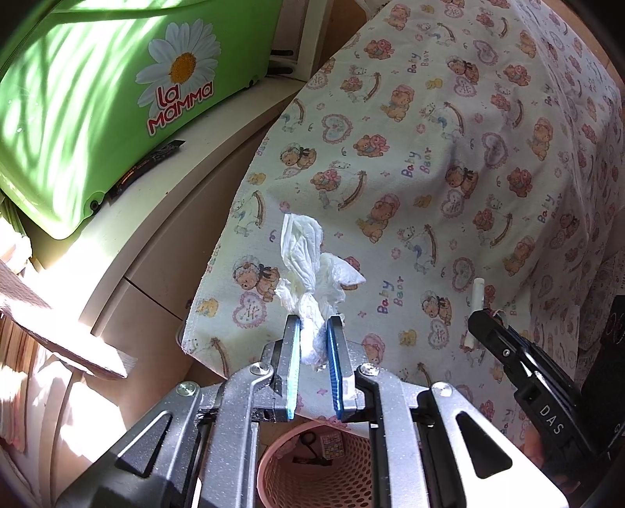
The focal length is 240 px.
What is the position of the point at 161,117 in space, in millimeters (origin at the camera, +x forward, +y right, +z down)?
(178, -154, -148)

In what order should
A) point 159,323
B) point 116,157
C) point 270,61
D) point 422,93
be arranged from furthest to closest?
point 270,61 → point 159,323 → point 422,93 → point 116,157

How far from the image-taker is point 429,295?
0.211 metres

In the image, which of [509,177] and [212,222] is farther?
[212,222]

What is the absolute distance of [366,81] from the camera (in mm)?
201

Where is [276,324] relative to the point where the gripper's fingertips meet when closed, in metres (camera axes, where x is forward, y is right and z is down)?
(0.045, -0.025, 0.013)

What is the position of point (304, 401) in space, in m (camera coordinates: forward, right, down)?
(0.153, -0.004, 0.102)

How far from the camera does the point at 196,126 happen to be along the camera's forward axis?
240 millimetres

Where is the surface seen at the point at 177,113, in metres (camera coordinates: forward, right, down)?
(0.196, -0.146, -0.162)

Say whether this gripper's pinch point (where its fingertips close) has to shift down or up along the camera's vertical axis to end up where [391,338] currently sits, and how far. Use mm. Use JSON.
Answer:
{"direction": "down", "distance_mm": 31}

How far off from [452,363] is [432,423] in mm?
164

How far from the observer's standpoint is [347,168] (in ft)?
0.651

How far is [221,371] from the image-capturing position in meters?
0.154

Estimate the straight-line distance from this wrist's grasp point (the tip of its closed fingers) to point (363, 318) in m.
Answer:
0.075

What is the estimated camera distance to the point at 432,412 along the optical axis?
0.058m

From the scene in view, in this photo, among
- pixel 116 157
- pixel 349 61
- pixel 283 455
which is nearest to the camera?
pixel 116 157

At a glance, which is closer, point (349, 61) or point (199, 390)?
point (199, 390)

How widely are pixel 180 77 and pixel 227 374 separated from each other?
0.278 m

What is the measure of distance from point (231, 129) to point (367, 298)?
241 mm

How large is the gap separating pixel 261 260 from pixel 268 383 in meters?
0.125

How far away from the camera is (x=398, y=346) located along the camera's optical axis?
0.183m

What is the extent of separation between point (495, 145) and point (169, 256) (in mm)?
363

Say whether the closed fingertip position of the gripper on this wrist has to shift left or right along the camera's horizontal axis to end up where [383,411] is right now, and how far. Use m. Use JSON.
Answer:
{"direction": "right", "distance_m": 0.022}

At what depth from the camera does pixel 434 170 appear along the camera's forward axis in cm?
18.1

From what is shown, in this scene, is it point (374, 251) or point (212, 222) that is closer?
point (374, 251)

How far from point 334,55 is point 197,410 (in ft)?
1.084

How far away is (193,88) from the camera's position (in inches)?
7.55
